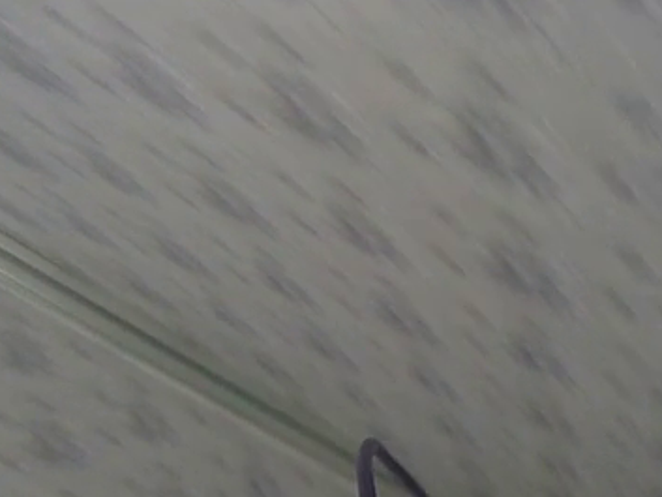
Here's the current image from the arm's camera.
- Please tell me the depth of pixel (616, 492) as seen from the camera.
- 54.1 cm
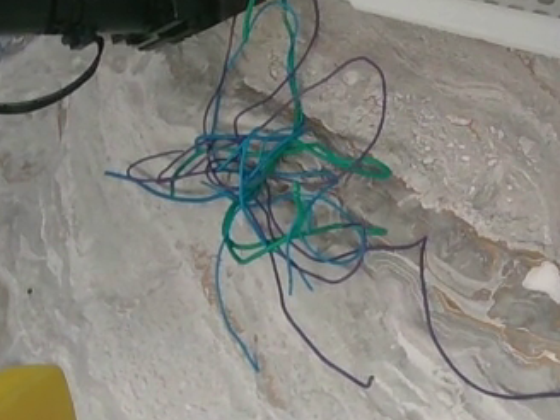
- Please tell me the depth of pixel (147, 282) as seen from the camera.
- 46.9 cm
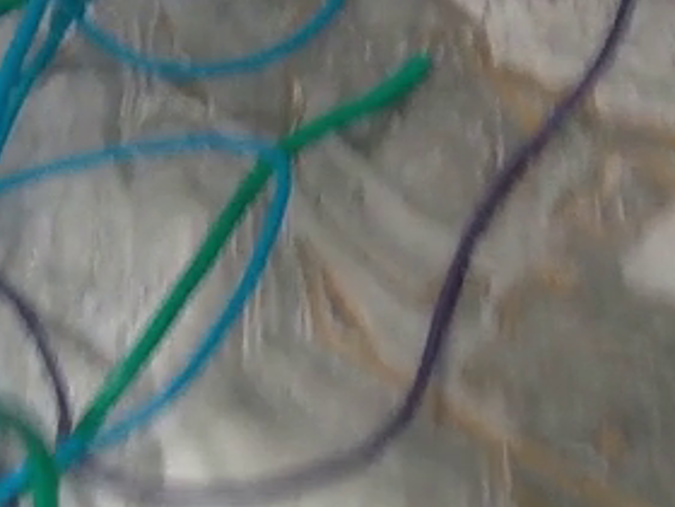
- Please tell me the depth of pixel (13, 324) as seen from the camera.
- 16.7 cm
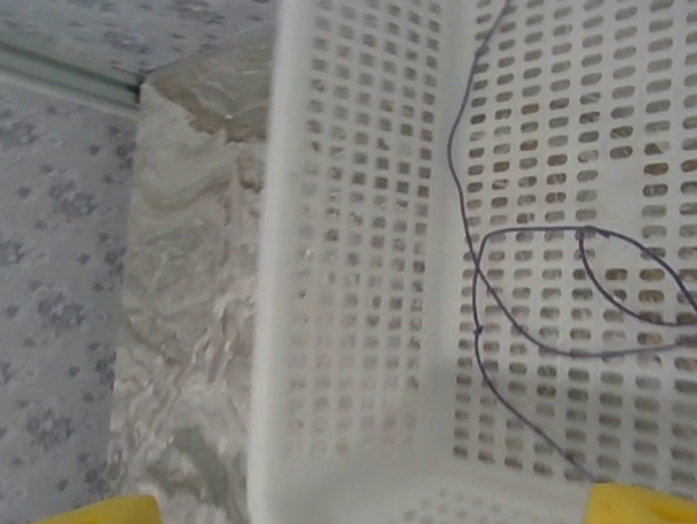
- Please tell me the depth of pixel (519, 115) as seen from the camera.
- 32.8 cm
